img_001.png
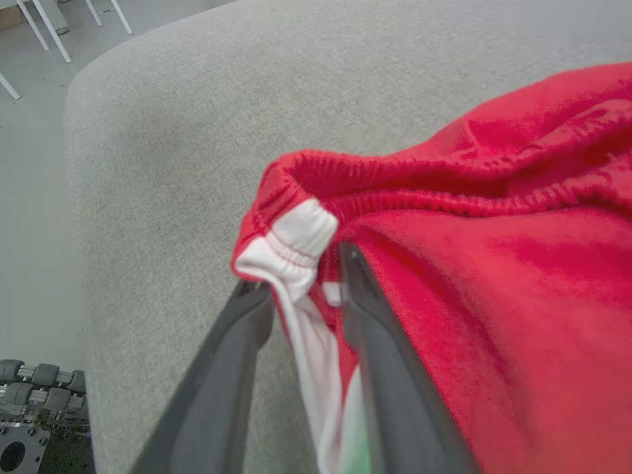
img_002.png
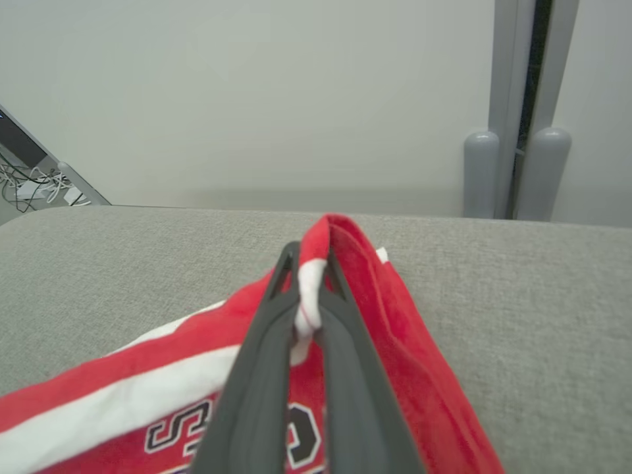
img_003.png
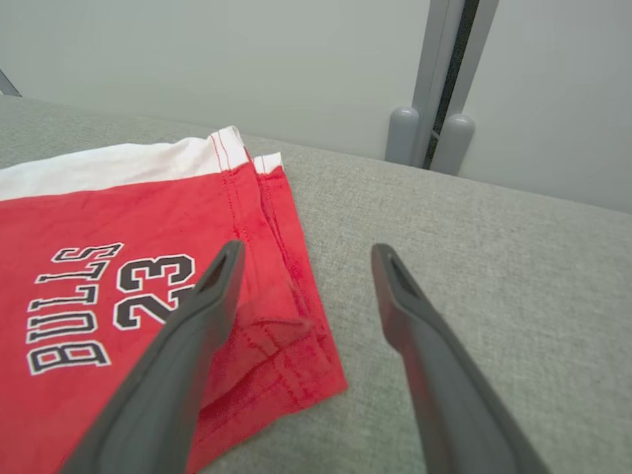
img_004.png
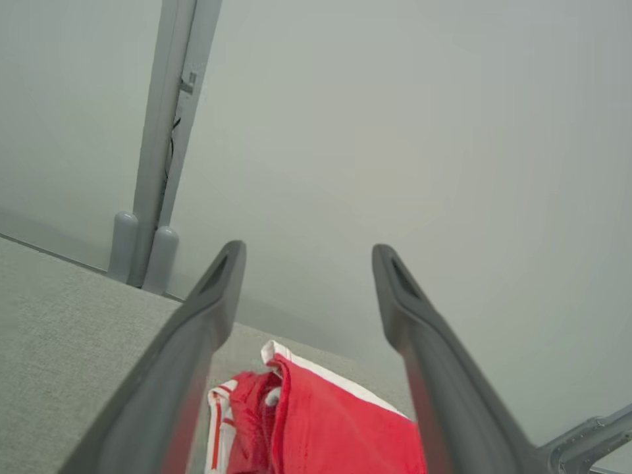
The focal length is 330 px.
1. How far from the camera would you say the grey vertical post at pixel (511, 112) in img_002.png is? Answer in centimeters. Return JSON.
{"result_cm": 37}
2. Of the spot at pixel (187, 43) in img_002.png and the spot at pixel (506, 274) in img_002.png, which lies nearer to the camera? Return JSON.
{"result": "spot at pixel (506, 274) in img_002.png"}
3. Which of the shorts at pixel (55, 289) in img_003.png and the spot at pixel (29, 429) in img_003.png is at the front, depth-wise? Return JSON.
{"result": "spot at pixel (29, 429) in img_003.png"}
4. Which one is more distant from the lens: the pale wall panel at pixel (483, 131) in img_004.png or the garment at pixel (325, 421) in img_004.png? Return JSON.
{"result": "pale wall panel"}
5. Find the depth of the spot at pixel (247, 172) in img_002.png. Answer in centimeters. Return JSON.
{"result_cm": 60}
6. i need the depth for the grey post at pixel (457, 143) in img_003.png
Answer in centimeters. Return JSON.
{"result_cm": 44}
